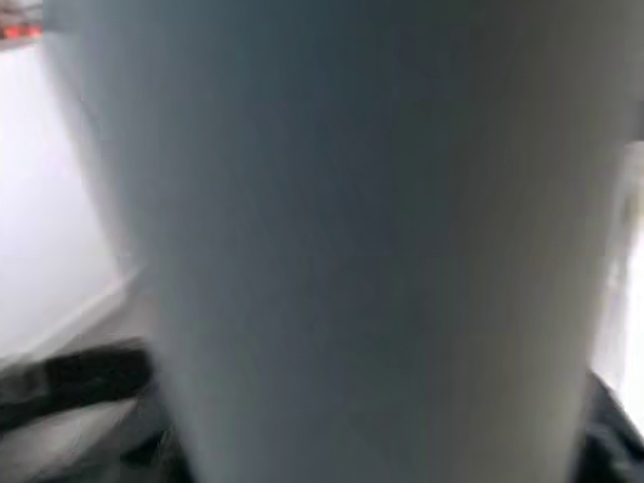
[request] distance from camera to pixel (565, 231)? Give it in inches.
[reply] 1.9 in
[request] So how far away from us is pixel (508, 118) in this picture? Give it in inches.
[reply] 1.7 in
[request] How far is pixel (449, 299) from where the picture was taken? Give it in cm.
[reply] 5.0 cm
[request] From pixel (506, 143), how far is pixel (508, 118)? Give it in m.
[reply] 0.002 m
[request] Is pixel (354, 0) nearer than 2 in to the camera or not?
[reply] Yes
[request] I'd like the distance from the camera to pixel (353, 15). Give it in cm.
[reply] 4.1 cm
